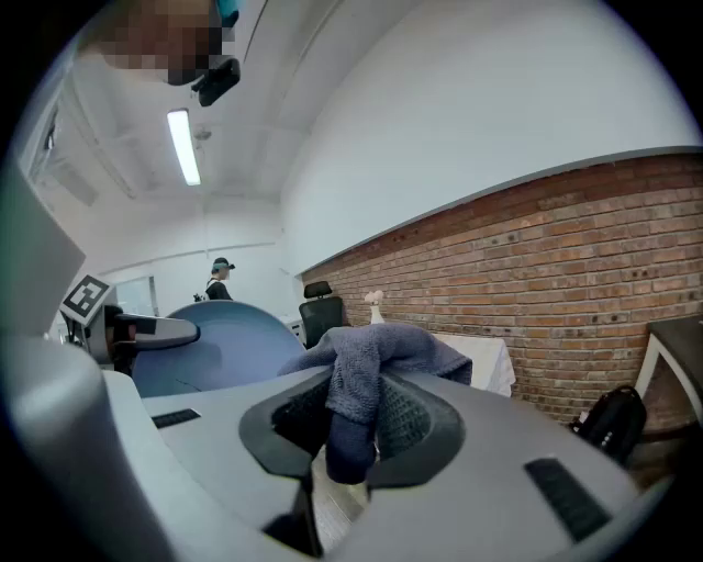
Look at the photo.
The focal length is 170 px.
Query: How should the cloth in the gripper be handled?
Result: Hold it firmly between the jaws and lift it slowly so that it doesn't slip or snag.
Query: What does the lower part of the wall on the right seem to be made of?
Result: It seems to be made of reddish-brown bricks.
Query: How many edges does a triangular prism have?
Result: Nine edges
Query: distance camera the spot at pixel (315, 205)
Reply in plain English.
Result: Around 1.91 m.
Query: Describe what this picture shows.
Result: A gripper holds a grey-blue cloth in a white room with a brick lower wall, a person in a cap, an office chair and a black backpack in the background.
Query: Check whether the point at (213, 344) lies at a greater depth than the spot at pixel (333, 186). Yes or no?
Result: no
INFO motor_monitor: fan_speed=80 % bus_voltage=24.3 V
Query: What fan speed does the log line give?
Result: The log line gives a fan speed of 80 %.
